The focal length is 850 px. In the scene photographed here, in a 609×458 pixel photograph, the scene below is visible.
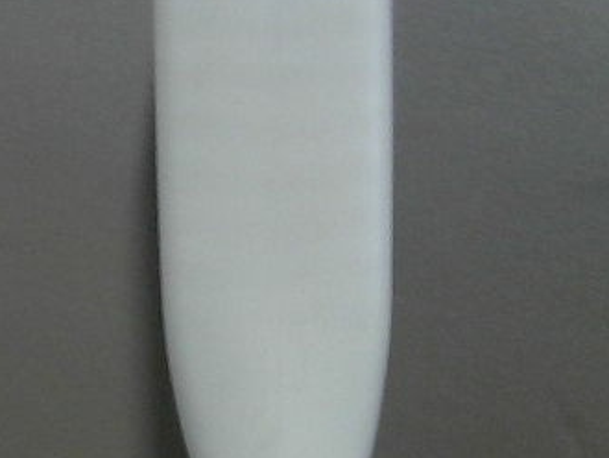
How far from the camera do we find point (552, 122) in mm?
223

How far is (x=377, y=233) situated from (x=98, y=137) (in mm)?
105

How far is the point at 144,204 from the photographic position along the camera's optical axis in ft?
0.761

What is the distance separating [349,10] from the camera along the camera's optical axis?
15.6 cm

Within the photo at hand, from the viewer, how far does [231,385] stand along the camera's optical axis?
0.148 m

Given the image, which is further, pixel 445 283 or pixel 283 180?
pixel 445 283

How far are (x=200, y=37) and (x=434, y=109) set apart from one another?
0.292 ft

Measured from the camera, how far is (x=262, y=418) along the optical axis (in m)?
0.147

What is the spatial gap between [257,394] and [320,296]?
0.79 inches

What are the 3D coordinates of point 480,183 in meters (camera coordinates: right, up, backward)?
(0.044, 0.012, -0.224)

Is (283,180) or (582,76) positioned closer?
(283,180)

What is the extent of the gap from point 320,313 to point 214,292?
0.74 inches

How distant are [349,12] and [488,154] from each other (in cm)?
8.0

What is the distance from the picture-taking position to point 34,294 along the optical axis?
23.4 cm

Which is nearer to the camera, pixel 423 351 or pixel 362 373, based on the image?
pixel 362 373

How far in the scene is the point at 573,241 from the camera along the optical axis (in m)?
0.222

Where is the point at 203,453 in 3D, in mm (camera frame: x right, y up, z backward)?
(-18, -40, -151)

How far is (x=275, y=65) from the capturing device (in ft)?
0.494

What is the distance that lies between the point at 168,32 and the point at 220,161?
28 mm

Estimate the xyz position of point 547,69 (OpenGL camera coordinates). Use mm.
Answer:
(61, 40, -223)

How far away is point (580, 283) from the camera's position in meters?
0.221
